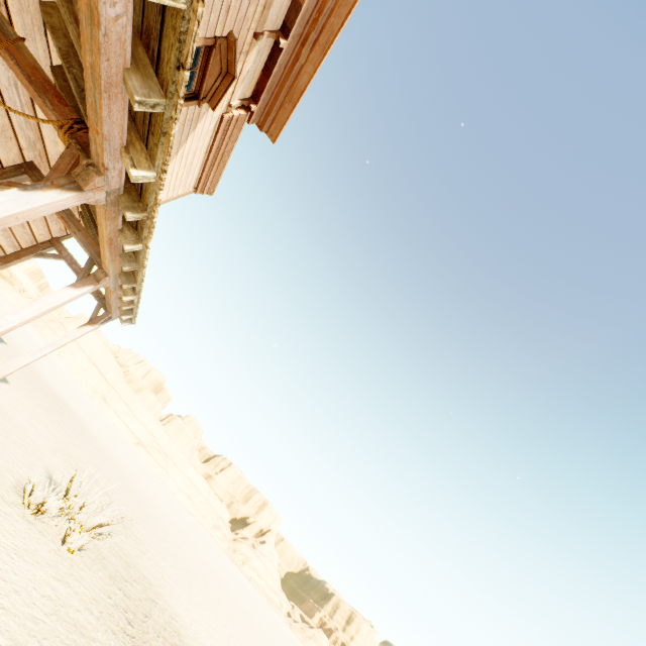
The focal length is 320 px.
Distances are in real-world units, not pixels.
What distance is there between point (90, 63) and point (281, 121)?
236 inches

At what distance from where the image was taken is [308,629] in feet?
260

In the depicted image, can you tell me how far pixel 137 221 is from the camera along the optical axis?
356 centimetres

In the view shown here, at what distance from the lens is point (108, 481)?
15859 mm

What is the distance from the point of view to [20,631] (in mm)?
3672

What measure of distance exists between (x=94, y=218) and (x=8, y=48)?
248 centimetres

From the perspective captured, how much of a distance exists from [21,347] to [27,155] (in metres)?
32.5

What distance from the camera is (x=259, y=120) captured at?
706 cm

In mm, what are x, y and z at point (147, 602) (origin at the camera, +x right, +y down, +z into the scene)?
(-4346, 6926, 8016)

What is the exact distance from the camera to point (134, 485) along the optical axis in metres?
24.9

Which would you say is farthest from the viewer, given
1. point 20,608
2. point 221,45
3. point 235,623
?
point 235,623

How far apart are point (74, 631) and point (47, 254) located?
20.9ft

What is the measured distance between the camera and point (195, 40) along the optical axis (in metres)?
1.70

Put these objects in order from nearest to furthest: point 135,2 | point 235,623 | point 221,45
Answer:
point 135,2 → point 221,45 → point 235,623

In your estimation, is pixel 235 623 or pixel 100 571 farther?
pixel 235 623

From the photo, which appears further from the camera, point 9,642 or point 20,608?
point 20,608

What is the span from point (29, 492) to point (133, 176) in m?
6.89

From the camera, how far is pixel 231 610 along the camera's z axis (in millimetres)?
19922

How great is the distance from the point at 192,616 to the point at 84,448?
10803mm

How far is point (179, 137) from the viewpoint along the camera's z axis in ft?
20.6

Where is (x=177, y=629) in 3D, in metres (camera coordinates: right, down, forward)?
(-3.80, 7.97, 8.41)

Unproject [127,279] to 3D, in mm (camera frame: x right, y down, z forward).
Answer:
(-2938, -661, 4859)

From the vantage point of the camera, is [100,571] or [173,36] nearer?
[173,36]
